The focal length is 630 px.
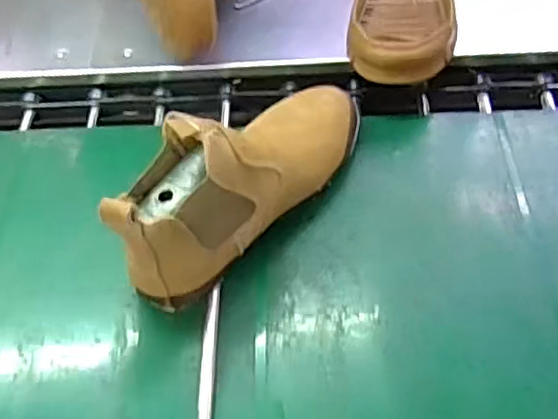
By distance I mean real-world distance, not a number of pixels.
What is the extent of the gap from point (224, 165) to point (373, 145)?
0.722 feet

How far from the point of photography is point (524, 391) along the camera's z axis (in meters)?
0.483

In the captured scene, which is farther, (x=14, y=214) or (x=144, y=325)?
(x=14, y=214)

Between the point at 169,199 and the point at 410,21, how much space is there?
37.3cm

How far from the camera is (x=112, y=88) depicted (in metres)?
0.715

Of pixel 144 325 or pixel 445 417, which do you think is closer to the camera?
pixel 445 417

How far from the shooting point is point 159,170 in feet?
1.616

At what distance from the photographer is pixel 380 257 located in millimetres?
567

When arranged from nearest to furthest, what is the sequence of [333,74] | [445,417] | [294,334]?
[445,417] → [294,334] → [333,74]

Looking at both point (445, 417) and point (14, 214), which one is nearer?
point (445, 417)

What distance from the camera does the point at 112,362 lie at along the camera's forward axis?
52.2 centimetres

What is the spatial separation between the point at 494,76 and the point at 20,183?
1.672 feet

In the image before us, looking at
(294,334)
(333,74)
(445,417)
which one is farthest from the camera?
(333,74)

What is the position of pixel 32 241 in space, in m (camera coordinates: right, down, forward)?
(-0.224, 0.030, 0.595)

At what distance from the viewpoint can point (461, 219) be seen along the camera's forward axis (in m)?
0.584

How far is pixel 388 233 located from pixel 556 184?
176mm

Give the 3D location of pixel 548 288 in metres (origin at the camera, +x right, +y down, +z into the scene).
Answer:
(0.236, 0.069, 0.536)

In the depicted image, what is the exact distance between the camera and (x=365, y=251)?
22.58 inches

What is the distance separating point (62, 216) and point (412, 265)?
329mm

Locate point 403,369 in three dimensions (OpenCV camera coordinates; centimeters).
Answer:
(10.0, 12.9, 50.1)

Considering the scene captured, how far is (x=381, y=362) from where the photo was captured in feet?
1.662

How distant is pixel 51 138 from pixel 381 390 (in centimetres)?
42.8

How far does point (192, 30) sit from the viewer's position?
0.605m
